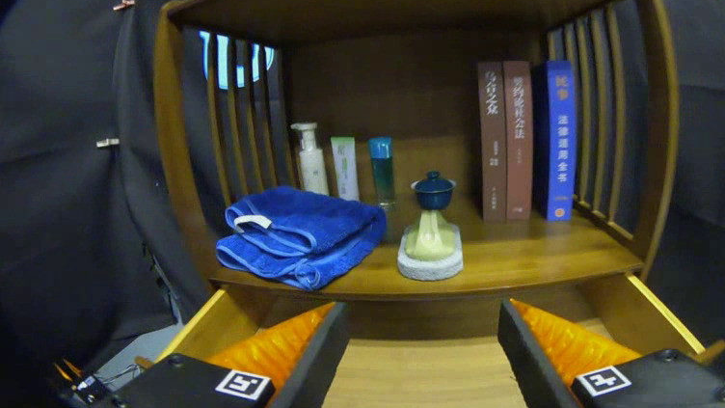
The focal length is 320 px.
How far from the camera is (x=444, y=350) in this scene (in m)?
0.35

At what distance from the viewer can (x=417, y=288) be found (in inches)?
12.10

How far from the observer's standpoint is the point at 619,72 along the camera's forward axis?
0.26m

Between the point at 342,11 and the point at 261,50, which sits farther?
the point at 261,50

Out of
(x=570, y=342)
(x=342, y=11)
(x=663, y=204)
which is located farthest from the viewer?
(x=342, y=11)

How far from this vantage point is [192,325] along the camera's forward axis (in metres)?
0.29

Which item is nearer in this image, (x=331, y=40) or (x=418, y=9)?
(x=418, y=9)

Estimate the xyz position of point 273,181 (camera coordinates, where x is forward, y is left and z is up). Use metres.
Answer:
(0.553, 0.162, 0.043)

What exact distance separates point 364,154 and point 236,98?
11.19 inches

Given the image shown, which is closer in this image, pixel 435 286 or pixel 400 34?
pixel 435 286

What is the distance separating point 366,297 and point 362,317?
148 mm

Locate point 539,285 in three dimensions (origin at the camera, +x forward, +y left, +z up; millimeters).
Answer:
(271, -172, -97)

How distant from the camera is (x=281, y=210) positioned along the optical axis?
420 millimetres

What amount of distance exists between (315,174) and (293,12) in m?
0.31

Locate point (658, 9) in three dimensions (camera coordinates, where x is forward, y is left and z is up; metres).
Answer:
(0.143, -0.285, 0.226)

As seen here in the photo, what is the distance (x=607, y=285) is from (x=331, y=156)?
0.54m

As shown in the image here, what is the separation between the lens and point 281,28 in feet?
1.40

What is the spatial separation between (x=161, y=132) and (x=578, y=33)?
0.59 m

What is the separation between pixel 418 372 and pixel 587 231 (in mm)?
304

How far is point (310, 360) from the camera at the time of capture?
0.315 feet

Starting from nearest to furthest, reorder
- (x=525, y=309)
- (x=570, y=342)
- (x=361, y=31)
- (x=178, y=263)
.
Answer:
(x=570, y=342), (x=525, y=309), (x=361, y=31), (x=178, y=263)

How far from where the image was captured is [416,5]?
357 millimetres

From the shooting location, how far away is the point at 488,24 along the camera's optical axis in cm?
43.8
